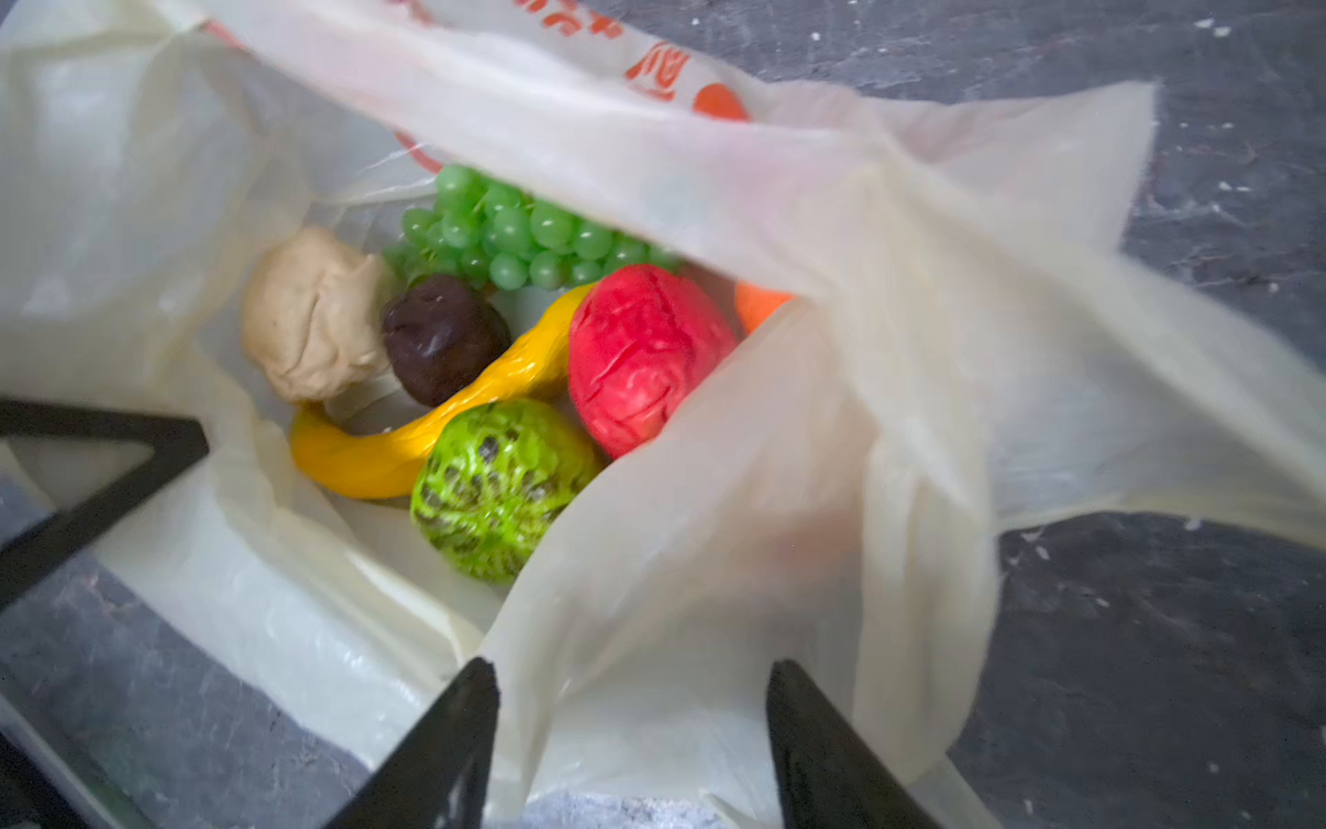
With x increasing toward the image's left edge, which of the dark brown ball or the red fruit @ (651, 335) has the smaller x?
The red fruit.
If this photo were rotated 180 degrees, which side of the dark brown ball would the red fruit @ (651, 335) be on: left or right?
Left.
